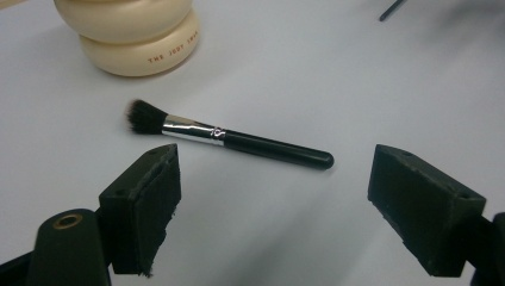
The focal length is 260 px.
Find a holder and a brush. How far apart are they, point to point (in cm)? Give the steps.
Holder: pixel (139, 36), depth ≈ 18.8 cm
Brush: pixel (238, 140), depth ≈ 17.6 cm
Offset across the image ≈ 10.6 cm
Depth offset = 18.8 − 17.6 = 1.2 cm
Total distance = √(offset across the image² + depth offset²) = √(10.6² + 1.2²) = 10.7 cm
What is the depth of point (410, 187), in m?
0.077
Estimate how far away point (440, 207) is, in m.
0.067
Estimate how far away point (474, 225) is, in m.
0.065
